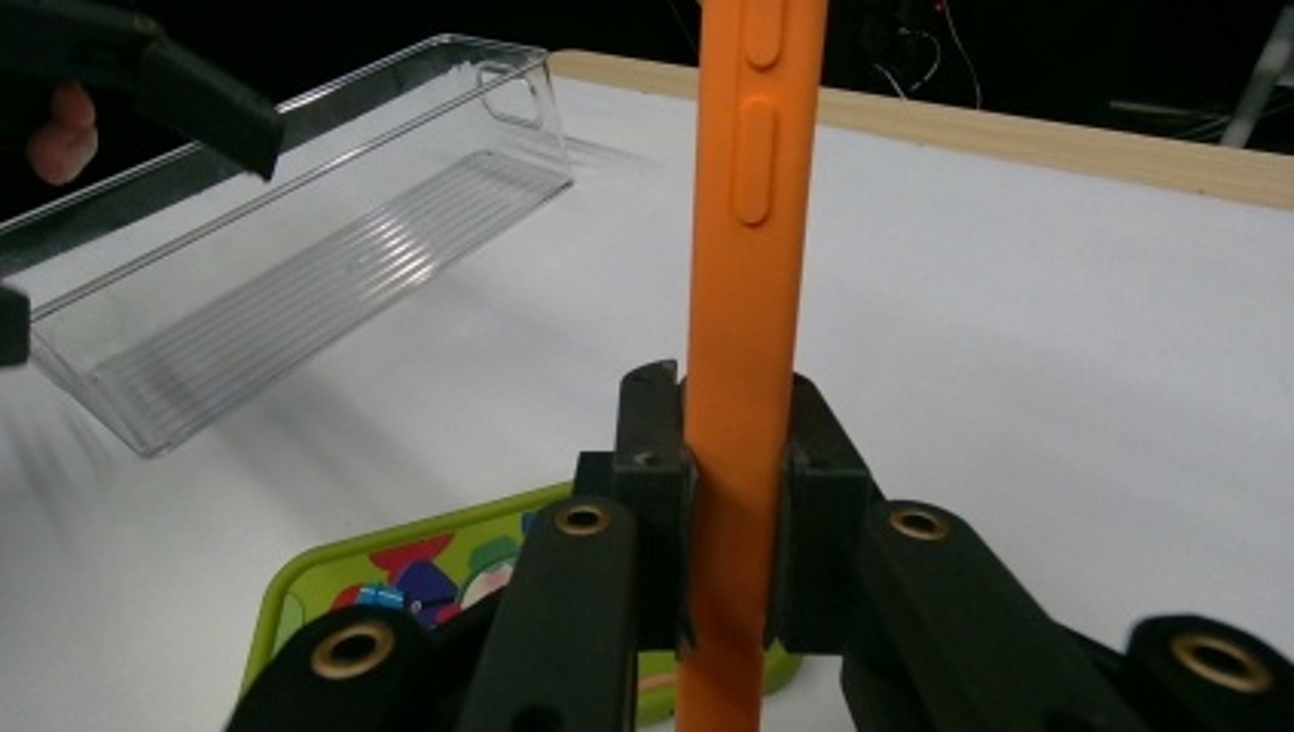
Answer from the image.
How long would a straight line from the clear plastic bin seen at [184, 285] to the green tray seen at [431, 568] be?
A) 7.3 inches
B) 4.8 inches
A
